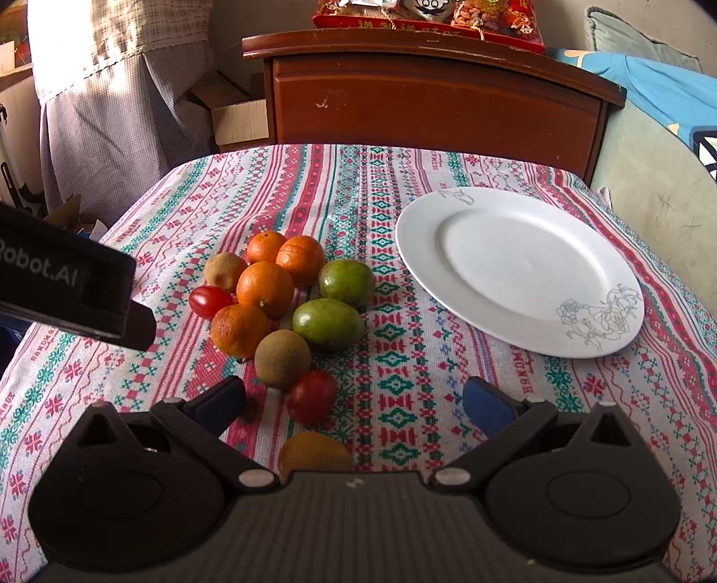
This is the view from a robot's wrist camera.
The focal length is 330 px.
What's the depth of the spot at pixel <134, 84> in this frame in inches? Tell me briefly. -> 13.8 in.
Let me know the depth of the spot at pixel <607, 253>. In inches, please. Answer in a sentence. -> The depth is 8.9 in.
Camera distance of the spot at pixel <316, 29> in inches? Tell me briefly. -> 10.9 in from the camera.
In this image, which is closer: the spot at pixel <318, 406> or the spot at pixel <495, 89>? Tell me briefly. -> The spot at pixel <318, 406>, I think.
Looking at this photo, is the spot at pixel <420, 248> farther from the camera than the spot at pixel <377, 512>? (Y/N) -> Y.
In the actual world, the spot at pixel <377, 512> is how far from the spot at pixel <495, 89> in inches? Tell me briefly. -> About 16.7 in, straight-line.
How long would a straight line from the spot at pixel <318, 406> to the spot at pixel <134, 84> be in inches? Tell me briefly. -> Just about 21.6 in.
